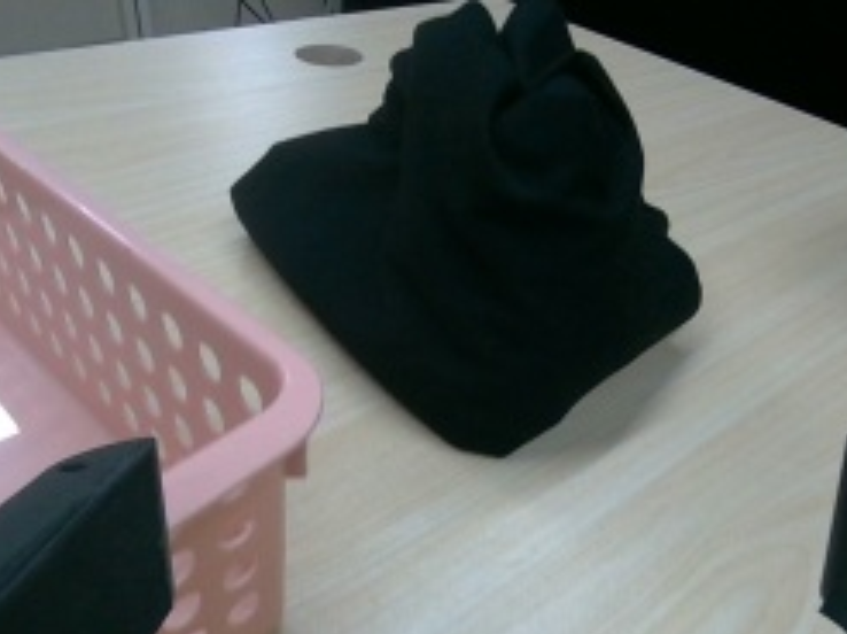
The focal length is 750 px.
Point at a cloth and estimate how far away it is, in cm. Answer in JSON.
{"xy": [483, 260], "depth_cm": 22.4}
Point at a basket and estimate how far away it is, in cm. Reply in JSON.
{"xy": [225, 346], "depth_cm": 15.9}
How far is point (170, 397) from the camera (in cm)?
19.2
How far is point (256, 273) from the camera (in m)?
0.319
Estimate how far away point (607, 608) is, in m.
0.211
